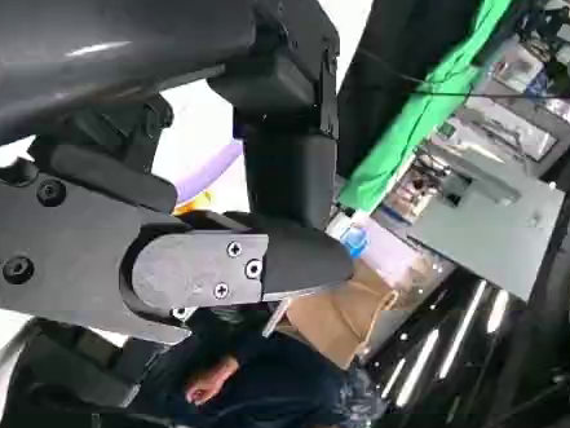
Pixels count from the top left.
Question: Work out whether the spot at x=409, y=100 or the spot at x=358, y=334 is the more distant one.
Answer: the spot at x=358, y=334

Question: Estimate the distance between the camera and the spot at x=389, y=97. [metres]
Answer: 0.94 metres

Question: Can you see whether the spot at x=472, y=217 or the spot at x=463, y=60 is farther from the camera?
Answer: the spot at x=472, y=217

Question: What distance separates the spot at x=427, y=142 from the camera? [metres]
Answer: 1.56 metres

Question: Let me know the depth of the spot at x=335, y=353. [metres]
Answer: 1.42 metres

Question: Give the 3D distance separating the spot at x=389, y=97 and the spot at x=472, y=217. [metres]
Answer: 0.64 metres

